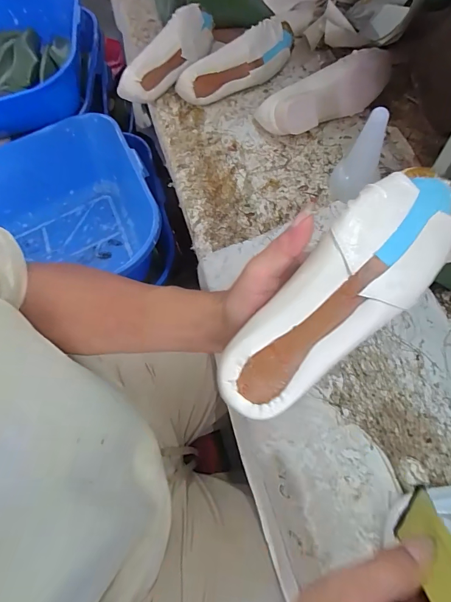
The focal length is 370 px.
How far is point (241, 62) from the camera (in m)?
0.578
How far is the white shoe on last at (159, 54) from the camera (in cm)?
62.6
